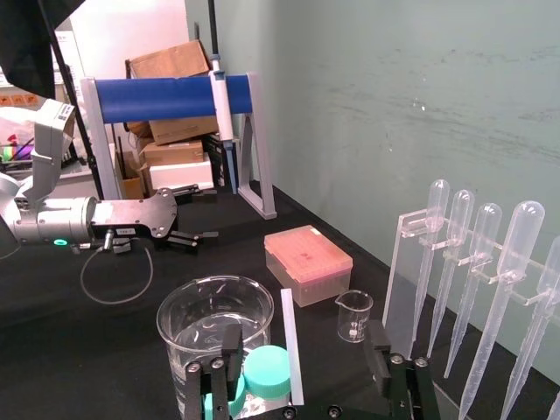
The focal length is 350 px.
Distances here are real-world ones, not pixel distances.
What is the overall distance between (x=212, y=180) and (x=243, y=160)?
111.2cm

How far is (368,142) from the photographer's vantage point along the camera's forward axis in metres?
0.936

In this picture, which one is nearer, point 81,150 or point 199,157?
point 81,150

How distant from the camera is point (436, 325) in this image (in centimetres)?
28.9

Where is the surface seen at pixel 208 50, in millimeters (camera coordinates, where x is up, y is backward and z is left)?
(1031, -2136, 466)

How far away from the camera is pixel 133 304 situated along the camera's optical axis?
1.541 ft

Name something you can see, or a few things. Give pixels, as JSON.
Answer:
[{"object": "stirring rod", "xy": [290, 346]}]

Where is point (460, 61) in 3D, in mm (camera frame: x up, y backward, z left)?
(293, -648, -337)

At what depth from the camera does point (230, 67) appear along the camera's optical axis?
1807mm

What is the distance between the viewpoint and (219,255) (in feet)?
1.907

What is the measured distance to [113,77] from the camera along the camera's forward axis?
7.923ft

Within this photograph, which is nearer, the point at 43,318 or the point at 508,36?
the point at 43,318

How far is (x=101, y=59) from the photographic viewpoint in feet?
7.678

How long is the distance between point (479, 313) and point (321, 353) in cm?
41.6

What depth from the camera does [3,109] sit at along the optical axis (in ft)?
4.194

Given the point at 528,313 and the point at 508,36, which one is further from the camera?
the point at 528,313

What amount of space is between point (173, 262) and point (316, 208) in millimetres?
779

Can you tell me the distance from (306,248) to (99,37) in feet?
8.284
